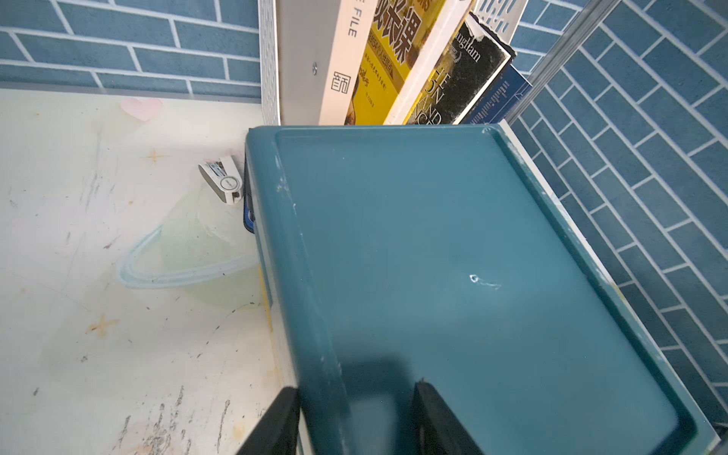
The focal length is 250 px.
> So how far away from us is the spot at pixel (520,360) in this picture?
115 mm.
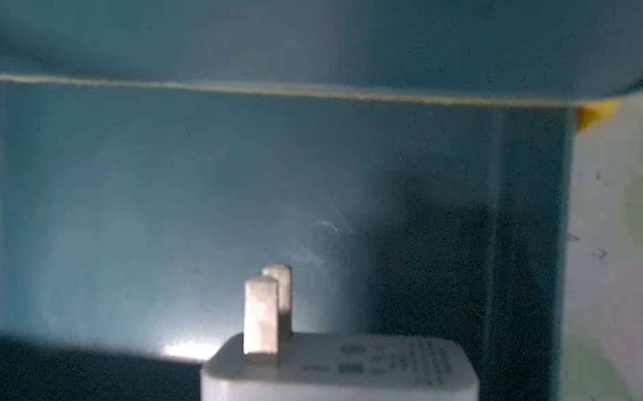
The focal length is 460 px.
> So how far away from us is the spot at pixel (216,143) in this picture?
154 mm.
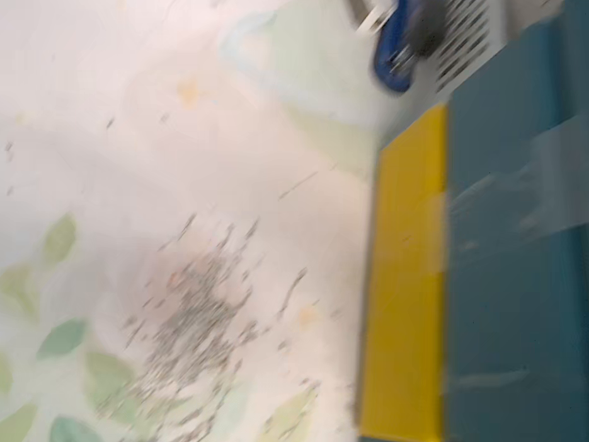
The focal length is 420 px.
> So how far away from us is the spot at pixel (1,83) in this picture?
253 mm.
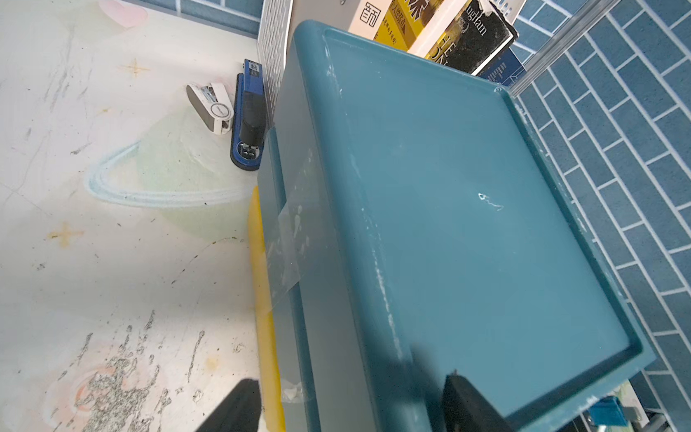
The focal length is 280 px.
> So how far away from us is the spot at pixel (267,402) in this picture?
230 mm.
